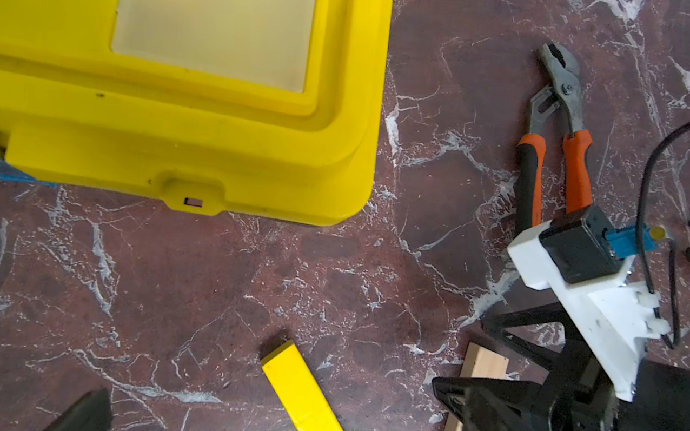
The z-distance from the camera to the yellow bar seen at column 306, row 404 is two hundred eighty-three millimetres.
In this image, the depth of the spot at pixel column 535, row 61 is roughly three hundred ninety-three millimetres.
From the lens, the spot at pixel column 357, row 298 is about three hundred eighteen millimetres away.
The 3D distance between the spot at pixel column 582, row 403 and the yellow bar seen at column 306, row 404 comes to one hundred seventy-two millimetres.
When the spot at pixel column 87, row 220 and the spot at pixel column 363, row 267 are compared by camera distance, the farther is the spot at pixel column 363, row 267.
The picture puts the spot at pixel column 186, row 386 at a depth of two hundred seventy millimetres.
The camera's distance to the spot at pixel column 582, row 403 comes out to two hundred twenty-six millimetres.
